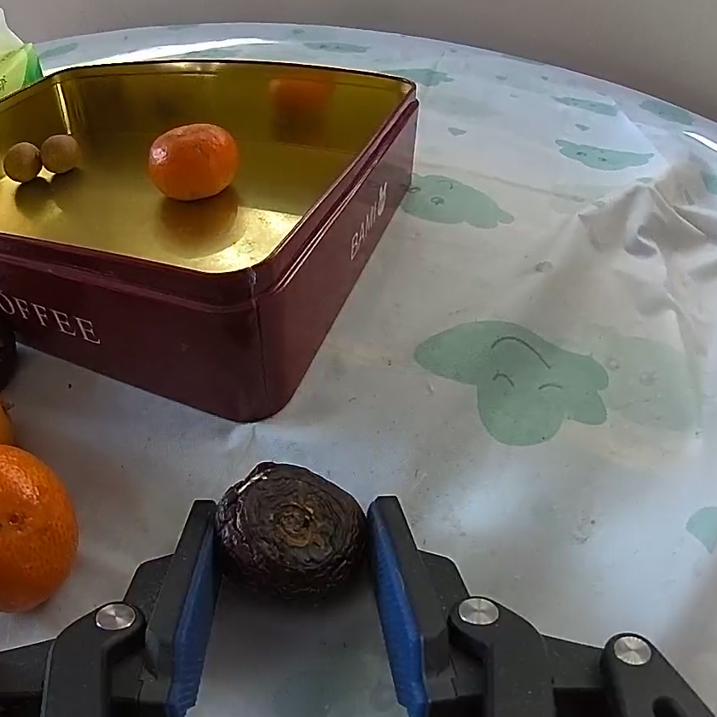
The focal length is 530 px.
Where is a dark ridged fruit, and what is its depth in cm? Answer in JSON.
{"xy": [290, 535], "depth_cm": 10.6}
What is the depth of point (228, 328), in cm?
12.6
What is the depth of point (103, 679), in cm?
6.2
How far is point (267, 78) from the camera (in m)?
0.245
